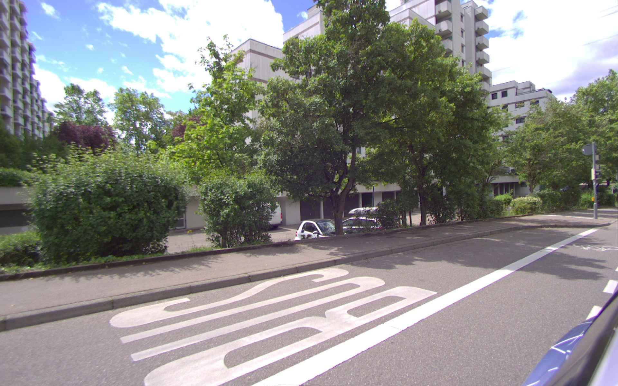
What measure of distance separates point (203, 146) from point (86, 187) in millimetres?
4787

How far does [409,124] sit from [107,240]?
924 centimetres

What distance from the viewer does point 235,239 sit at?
776 centimetres

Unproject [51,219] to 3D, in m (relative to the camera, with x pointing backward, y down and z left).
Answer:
(-5.64, 0.51, 4.48)

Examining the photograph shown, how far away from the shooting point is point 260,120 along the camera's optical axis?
9699 mm

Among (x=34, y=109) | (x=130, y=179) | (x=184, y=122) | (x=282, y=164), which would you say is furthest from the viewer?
(x=34, y=109)

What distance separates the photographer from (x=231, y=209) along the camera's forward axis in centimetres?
774

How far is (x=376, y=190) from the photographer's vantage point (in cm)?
3229

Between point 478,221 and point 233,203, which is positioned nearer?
point 233,203

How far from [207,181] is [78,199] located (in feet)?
9.82

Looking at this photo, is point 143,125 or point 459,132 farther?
point 143,125

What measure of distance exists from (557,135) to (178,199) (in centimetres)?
2692

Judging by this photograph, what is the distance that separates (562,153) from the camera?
69.1 feet

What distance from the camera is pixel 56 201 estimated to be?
18.3ft

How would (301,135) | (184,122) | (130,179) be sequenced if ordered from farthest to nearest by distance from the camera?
(184,122), (301,135), (130,179)

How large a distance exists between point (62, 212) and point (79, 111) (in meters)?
75.9

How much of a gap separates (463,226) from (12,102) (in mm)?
69349

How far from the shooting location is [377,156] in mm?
11544

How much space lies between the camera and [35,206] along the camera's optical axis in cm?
565

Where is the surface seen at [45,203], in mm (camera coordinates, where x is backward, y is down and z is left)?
(-5511, 228, 4474)

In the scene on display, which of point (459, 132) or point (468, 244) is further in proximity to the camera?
point (459, 132)

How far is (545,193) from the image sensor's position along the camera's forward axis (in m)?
22.4

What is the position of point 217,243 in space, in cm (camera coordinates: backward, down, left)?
(-839, 135, 230)
